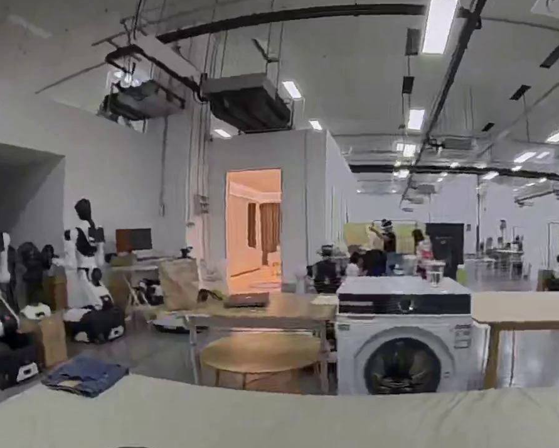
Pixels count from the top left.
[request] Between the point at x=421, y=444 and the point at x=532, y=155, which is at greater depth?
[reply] The point at x=532, y=155 sits farther back.
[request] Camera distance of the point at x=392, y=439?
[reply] It's about 0.73 m away.
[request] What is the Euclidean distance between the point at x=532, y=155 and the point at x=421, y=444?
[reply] Around 8.33 m, point to point.
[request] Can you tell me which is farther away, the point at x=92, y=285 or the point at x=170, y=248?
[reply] The point at x=170, y=248 is deeper.
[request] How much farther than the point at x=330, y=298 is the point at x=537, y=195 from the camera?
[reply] Roughly 4.68 m farther from the camera.
